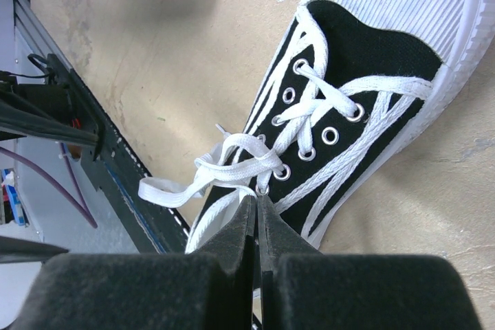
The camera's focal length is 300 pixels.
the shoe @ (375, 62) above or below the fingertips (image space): above
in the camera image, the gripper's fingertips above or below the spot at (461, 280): above
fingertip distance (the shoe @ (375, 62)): 8.4 cm
